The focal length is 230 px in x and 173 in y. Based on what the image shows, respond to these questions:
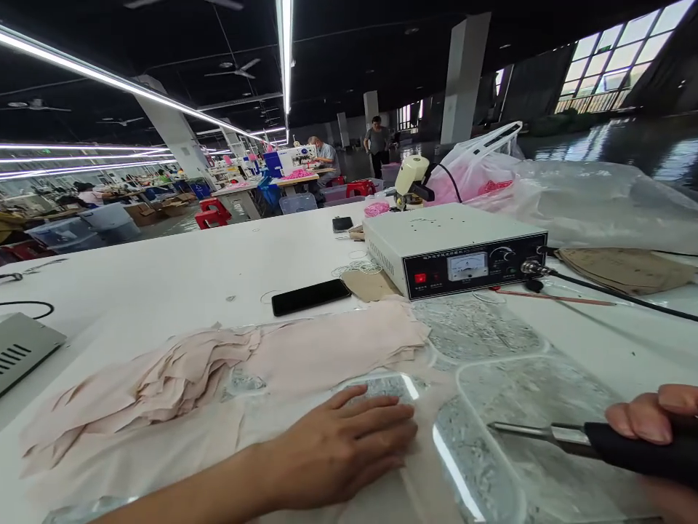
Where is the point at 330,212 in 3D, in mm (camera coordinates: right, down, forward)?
(-86, -291, 1005)

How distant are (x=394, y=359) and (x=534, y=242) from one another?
0.366 meters

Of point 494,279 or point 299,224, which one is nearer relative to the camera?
point 494,279

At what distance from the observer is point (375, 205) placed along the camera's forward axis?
0.942 meters

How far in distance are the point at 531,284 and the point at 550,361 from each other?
0.198m

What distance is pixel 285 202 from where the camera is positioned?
3.153 meters

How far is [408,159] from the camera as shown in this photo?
81.0cm

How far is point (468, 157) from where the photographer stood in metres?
0.794

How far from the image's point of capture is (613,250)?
1.719ft

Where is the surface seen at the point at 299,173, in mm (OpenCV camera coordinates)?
(-665, -1548, 2972)

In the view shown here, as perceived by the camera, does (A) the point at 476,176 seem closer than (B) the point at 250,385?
No

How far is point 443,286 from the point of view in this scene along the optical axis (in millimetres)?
434

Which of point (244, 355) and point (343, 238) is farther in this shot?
point (343, 238)

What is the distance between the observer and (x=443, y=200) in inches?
33.52

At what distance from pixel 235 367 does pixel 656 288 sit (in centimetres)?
70.1

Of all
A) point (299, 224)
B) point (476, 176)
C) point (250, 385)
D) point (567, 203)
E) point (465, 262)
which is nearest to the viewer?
point (250, 385)

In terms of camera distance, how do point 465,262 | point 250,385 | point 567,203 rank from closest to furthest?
point 250,385 < point 465,262 < point 567,203

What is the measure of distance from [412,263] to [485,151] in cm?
68.0

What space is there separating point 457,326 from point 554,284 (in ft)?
0.813

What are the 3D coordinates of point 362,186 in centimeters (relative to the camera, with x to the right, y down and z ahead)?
(21.1, -169.4, 389.5)

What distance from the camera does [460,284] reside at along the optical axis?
0.439 meters

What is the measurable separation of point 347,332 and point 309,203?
320.2cm

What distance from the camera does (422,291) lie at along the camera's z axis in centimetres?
43.2
